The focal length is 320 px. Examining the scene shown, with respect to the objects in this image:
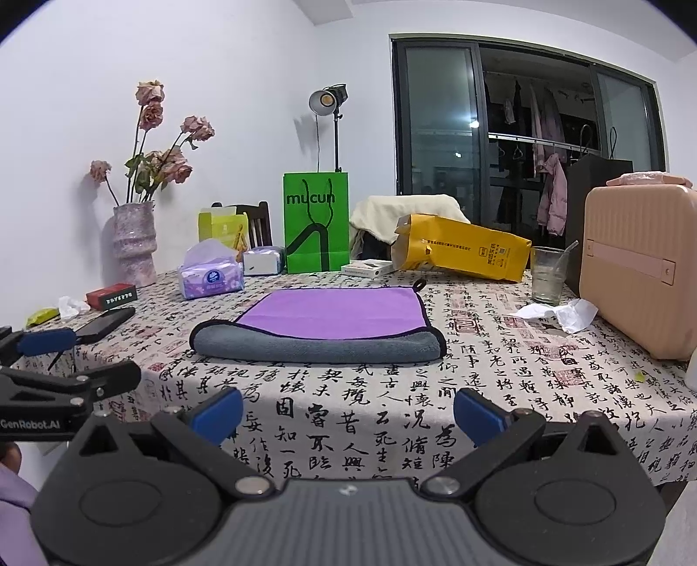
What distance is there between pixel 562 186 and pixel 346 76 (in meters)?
1.986

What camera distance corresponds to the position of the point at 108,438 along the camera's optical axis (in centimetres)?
6.7

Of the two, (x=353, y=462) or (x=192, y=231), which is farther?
(x=192, y=231)

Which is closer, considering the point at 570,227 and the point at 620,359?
the point at 620,359

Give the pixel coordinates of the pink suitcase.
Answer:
(645,270)

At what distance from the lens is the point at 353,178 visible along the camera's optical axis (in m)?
2.110

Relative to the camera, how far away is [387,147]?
203.5cm

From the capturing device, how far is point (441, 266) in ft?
2.267

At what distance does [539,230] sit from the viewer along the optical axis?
9.774 ft

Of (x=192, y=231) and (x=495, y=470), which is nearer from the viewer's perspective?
(x=495, y=470)

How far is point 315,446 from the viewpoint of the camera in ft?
0.923

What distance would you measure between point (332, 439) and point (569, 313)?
391mm

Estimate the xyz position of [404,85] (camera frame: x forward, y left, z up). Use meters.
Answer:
(1.943, -0.395, 1.678)

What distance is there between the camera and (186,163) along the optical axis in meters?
0.689

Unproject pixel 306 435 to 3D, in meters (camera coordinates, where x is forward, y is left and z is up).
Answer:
(0.282, 0.041, -0.113)

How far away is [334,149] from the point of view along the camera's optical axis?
6.409 ft

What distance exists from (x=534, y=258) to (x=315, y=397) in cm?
50.5

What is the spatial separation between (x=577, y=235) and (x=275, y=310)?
66.9 cm
